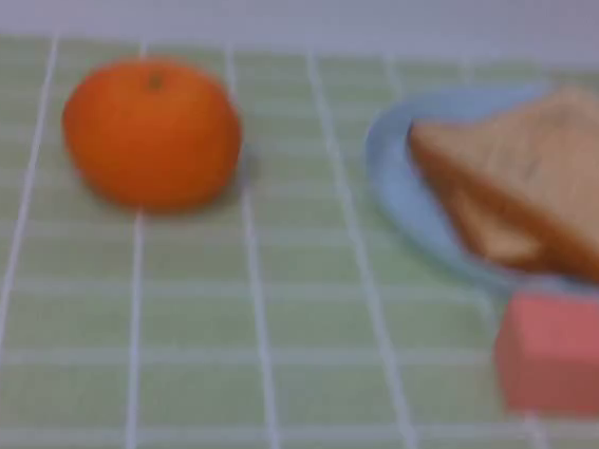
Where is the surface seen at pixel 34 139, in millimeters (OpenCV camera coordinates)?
(-125, -40, 462)

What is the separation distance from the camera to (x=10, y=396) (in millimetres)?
330

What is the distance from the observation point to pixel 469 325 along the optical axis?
0.386 metres

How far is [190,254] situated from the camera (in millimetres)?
406

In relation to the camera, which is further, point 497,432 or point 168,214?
point 168,214

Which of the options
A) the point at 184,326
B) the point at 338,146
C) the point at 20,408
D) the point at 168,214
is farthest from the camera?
the point at 338,146

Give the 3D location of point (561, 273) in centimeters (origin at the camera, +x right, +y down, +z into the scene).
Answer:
(11.2, 2.1, 40.3)

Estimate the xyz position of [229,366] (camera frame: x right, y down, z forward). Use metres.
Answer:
(-0.026, 0.053, 0.353)

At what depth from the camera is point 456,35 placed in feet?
1.938

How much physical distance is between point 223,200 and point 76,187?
65mm

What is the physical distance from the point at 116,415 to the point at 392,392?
0.327ft

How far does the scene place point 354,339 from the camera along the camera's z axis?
372mm

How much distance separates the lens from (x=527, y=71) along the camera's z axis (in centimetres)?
58.8

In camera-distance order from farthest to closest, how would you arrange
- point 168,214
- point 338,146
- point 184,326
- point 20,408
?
point 338,146 → point 168,214 → point 184,326 → point 20,408

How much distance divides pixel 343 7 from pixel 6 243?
26.4cm

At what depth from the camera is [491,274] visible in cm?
39.5

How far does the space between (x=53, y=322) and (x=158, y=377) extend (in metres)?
0.048

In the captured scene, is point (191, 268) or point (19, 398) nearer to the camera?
point (19, 398)

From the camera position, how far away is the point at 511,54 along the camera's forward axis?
0.602 meters

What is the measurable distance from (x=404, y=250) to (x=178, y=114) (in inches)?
4.52

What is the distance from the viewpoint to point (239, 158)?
469 mm

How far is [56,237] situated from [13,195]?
0.035m

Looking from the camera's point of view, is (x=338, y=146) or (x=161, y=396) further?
(x=338, y=146)
